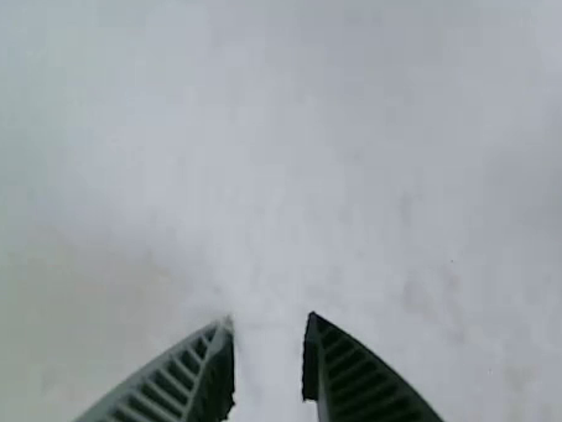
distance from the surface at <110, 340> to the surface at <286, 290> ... 6.3 centimetres
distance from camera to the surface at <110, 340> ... 19.2 centimetres
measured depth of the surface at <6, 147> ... 21.0 centimetres
